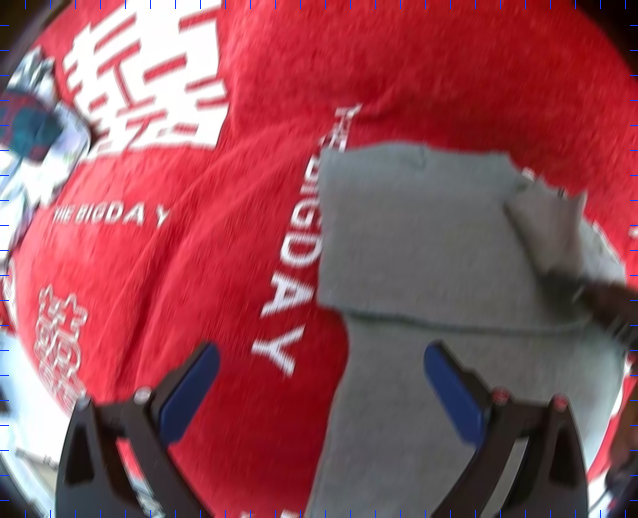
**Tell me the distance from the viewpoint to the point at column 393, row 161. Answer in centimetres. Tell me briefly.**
Depth: 21.2 centimeters.

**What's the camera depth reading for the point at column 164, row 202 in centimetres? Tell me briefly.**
Somewhere near 24.6 centimeters.

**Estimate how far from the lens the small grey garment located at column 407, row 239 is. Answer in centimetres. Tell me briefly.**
Maybe 17.9 centimeters.

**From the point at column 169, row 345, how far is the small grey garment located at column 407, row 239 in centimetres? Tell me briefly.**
Best guess: 21.8 centimeters.

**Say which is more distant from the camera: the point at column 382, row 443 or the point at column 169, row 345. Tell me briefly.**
The point at column 169, row 345 is more distant.

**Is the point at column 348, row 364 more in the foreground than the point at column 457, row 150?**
Yes

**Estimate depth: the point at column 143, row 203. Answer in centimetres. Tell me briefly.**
24.2 centimeters.

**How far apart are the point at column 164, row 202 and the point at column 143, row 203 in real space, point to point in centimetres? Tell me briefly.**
The distance is about 3.3 centimeters.

